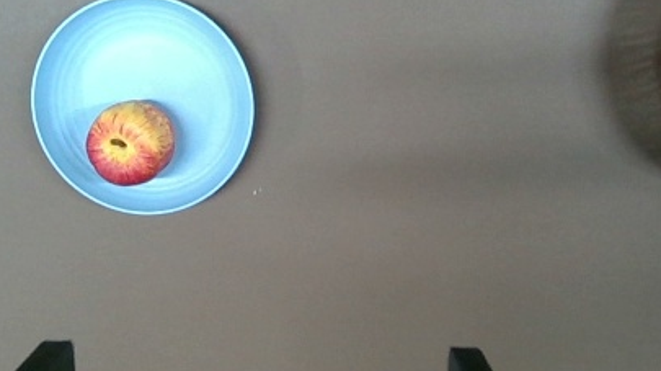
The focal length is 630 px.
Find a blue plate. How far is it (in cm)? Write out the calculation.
Position in the image: (136, 46)
Edge pixels: (31, 103), (253, 103)
Size in the image = 253 − 31 = 222 px
Real size ≈ 20.0 cm
Distance from the camera = focal length × real size / size in the image = 630 × 20.0 / 222 = 56.8 cm
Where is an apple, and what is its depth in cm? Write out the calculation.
Position in the image: (131, 133)
Edge pixels: (87, 143), (173, 143)
Size in the image = 173 − 87 = 86 px
Real size ≈ 7.3 cm
Distance from the camera = focal length × real size / size in the image = 630 × 7.3 / 86 = 53.5 cm
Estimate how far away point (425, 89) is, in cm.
58.4
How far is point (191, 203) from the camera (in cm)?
58.1
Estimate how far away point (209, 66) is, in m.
0.572
